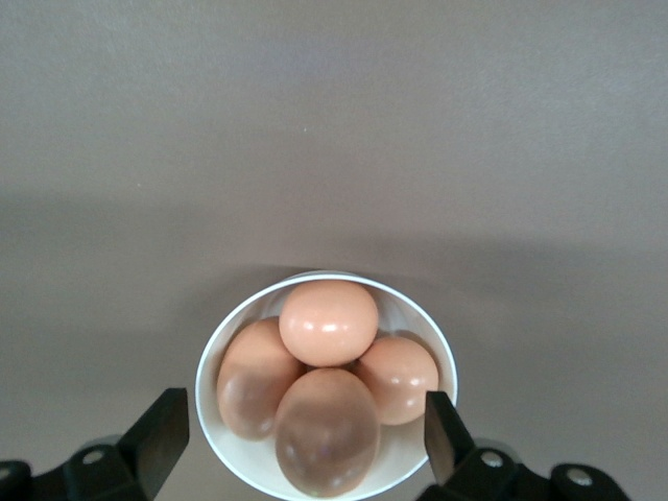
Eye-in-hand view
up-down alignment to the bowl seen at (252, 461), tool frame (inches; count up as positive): -1.8
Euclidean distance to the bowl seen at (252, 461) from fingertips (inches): 2.4
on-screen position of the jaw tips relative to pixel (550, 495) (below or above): above
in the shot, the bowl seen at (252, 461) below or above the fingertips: below
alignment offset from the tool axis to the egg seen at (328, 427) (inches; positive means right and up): +0.3, -0.3
